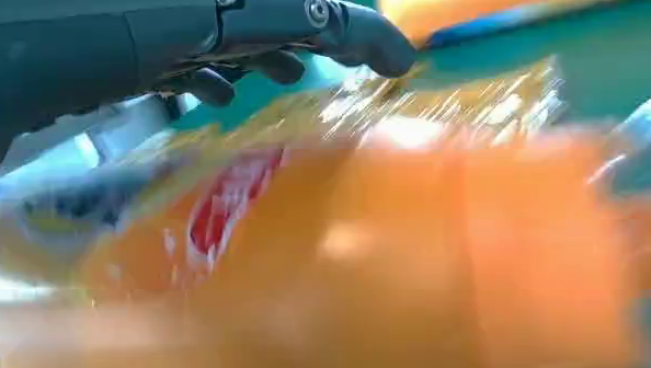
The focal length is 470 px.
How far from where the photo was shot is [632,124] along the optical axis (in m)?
0.196

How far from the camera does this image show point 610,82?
0.241 metres

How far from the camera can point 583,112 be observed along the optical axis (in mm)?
222

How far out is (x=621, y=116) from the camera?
205mm
